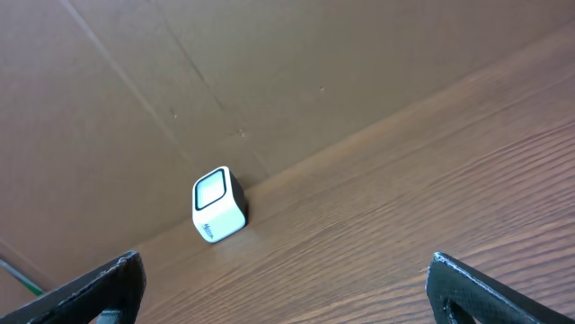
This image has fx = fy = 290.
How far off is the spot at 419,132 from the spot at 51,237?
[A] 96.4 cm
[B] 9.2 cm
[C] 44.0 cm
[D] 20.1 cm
[A]

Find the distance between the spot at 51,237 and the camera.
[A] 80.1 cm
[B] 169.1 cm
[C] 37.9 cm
[A]

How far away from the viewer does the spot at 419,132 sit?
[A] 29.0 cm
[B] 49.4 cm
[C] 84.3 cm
[B]

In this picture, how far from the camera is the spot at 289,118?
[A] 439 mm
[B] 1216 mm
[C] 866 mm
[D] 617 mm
[D]

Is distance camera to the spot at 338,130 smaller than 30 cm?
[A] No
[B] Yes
[A]

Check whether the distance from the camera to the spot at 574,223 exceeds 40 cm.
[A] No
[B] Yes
[A]

